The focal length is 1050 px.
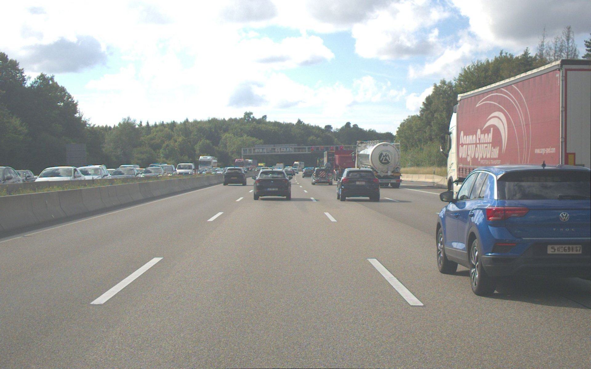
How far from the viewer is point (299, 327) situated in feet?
33.1

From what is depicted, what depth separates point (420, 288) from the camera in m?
13.2

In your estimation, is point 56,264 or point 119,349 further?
point 56,264

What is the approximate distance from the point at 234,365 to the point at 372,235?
15.4 m

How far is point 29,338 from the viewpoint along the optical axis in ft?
30.8

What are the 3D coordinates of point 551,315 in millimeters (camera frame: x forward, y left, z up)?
(10840, -2648, -1383)

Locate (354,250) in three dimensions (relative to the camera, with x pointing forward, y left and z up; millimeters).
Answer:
(19278, -1109, -1262)

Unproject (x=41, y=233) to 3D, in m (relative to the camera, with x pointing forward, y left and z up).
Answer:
(23.63, 5.65, -1.17)

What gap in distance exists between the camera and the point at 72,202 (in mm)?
31091

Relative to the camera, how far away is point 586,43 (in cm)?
2273

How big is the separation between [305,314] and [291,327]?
0.89m

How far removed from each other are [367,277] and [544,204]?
441cm

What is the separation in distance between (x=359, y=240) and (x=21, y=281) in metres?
9.46

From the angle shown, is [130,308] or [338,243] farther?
[338,243]

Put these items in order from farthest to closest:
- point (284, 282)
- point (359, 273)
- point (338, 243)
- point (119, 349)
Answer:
1. point (338, 243)
2. point (359, 273)
3. point (284, 282)
4. point (119, 349)

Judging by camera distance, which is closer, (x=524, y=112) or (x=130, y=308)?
(x=130, y=308)

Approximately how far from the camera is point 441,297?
12382 mm

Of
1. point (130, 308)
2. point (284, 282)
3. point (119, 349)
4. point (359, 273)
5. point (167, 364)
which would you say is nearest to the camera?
point (167, 364)

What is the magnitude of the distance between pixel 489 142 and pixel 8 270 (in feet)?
68.3

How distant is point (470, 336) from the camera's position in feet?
31.2

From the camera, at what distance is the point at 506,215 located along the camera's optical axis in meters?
11.0

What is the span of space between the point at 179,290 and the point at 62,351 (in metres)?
4.32

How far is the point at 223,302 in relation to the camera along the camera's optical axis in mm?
11772
